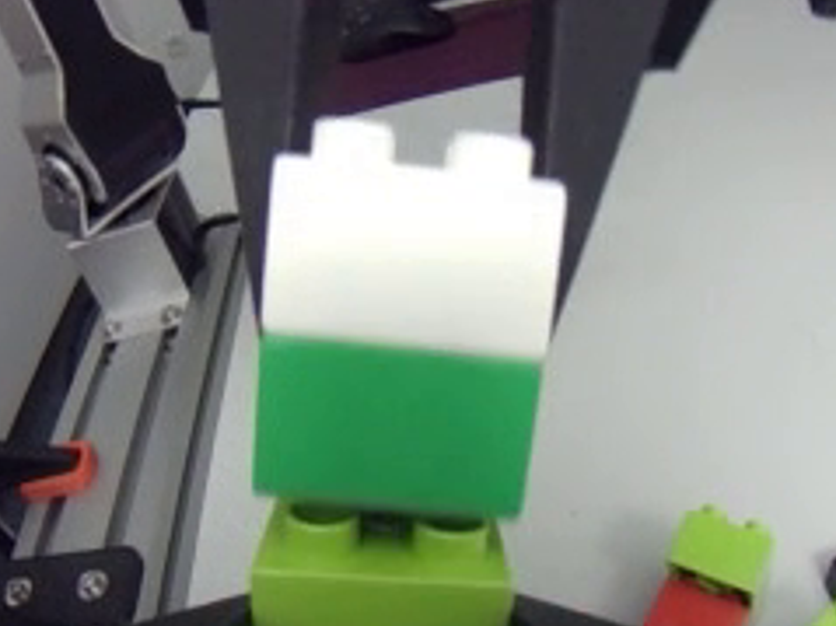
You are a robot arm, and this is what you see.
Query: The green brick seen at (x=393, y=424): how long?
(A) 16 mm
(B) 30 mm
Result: B
